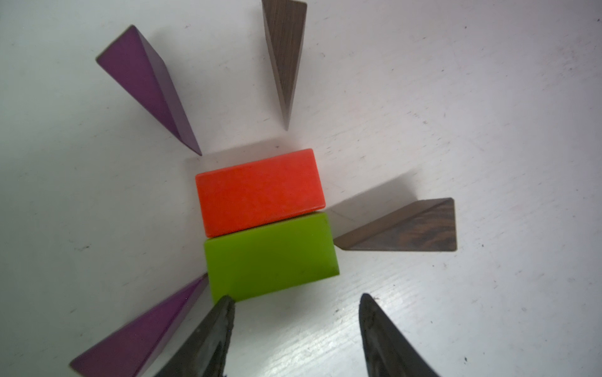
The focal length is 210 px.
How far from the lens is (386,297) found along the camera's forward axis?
0.433 feet

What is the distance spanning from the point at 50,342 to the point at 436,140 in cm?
25.5

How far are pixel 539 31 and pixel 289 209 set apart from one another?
8.95 inches

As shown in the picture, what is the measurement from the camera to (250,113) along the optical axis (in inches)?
5.35

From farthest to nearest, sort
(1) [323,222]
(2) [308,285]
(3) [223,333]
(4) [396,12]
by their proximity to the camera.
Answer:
1. (4) [396,12]
2. (2) [308,285]
3. (1) [323,222]
4. (3) [223,333]

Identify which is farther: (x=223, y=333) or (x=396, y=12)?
(x=396, y=12)

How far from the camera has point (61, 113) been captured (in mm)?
126

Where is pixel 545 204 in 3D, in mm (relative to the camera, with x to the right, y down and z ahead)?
(166, 10, 147)

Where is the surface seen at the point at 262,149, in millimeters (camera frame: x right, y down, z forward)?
(-25, -23, 134)

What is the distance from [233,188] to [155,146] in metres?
0.067

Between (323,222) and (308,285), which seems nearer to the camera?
(323,222)

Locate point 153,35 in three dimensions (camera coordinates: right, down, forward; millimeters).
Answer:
(-97, -94, 136)

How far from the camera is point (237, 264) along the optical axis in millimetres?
99

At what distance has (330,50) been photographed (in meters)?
0.145

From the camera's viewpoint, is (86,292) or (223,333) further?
(86,292)

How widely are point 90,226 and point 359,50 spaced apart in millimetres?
198

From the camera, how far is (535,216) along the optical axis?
146mm

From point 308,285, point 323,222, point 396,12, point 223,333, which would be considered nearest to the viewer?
point 223,333

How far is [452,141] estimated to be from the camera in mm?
146

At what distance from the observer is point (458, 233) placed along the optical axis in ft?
0.459

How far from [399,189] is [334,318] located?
85mm

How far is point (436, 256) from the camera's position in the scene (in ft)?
0.450

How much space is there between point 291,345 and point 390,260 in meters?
0.075
